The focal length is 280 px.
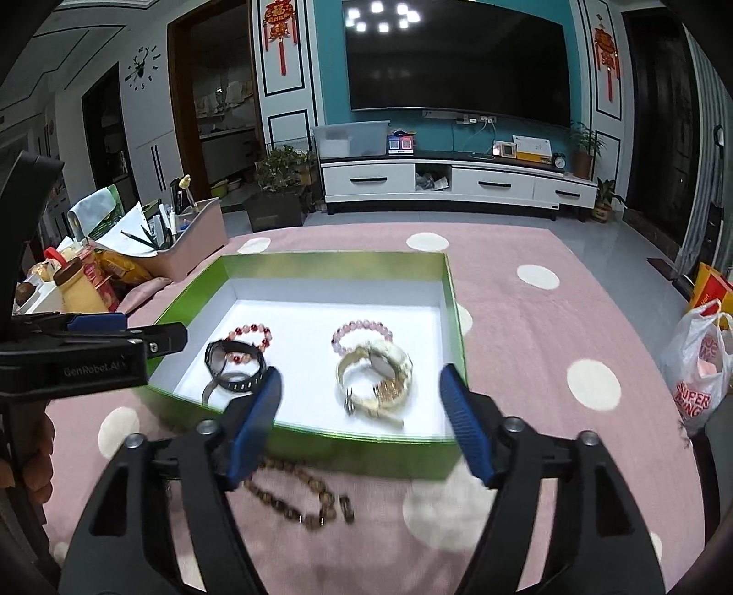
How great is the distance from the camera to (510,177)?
1.555 metres

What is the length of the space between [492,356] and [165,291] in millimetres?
509

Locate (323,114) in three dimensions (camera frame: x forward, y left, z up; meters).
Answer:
(1.719, 0.287, 1.320)

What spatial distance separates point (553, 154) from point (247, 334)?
236.3 centimetres

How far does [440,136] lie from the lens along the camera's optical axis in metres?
1.742

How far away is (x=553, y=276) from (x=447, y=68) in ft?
6.101

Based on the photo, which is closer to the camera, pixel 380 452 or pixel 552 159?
pixel 380 452

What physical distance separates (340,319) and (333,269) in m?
0.057

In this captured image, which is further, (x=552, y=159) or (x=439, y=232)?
(x=552, y=159)

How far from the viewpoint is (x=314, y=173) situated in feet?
6.135

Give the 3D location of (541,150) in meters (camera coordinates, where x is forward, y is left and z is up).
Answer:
(1.599, -1.349, 1.108)

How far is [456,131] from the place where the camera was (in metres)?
1.696

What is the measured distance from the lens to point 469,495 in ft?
0.498

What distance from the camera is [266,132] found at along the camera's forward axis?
5.956ft

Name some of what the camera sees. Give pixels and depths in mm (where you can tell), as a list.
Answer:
- pink cloth [541,330]: 275 mm
- white cabinet [458,183]: 1644 mm
- TV [458,60]
- brown bead string [293,499]

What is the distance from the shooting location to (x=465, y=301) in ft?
1.086

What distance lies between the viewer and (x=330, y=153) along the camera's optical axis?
1647mm

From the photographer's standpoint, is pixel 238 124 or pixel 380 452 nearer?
pixel 380 452
